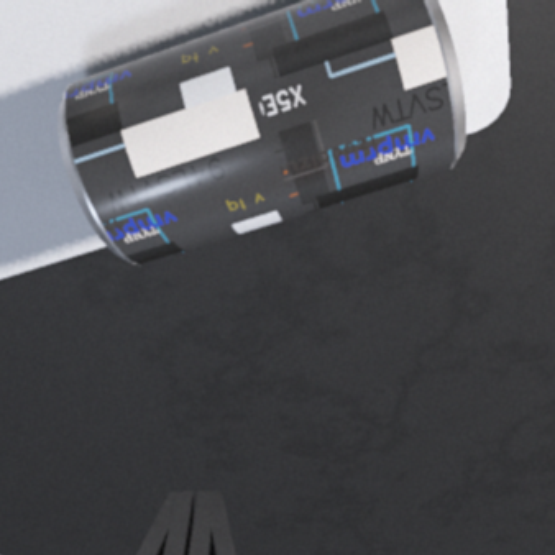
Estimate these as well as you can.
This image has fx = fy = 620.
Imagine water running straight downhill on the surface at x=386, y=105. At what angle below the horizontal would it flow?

About 15 degrees.

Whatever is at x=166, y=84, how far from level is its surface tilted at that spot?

About 63 degrees.

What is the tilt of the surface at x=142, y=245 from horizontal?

About 24 degrees.

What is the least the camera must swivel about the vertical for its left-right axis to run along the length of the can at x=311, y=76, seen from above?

About 17 degrees.

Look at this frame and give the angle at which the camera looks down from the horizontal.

About 52 degrees.

